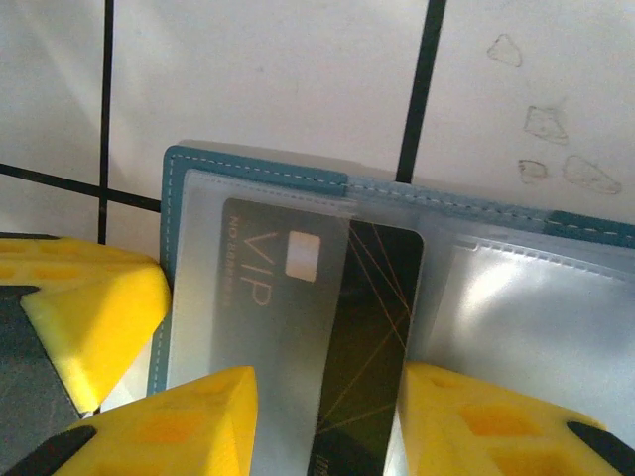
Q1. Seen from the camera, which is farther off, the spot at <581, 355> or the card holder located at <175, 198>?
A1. card holder located at <175, 198>

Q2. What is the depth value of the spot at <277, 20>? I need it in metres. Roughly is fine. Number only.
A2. 0.10

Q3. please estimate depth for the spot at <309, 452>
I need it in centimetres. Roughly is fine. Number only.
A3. 10

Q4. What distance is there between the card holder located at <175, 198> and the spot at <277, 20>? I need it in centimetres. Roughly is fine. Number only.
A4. 6

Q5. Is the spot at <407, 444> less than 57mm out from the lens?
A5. No.

